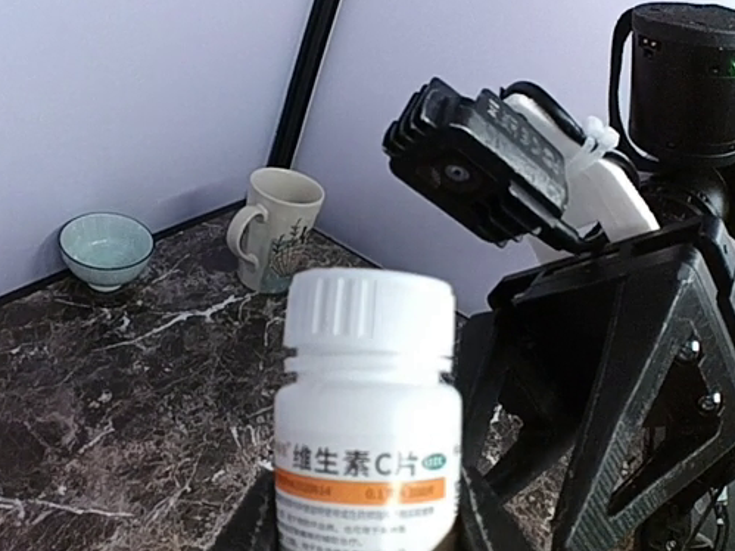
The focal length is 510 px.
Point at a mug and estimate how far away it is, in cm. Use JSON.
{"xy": [267, 236], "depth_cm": 58.4}
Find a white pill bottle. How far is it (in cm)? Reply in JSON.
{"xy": [367, 420], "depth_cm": 6.9}
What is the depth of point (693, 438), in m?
0.118
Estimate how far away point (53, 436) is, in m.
0.358
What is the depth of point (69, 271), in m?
0.540
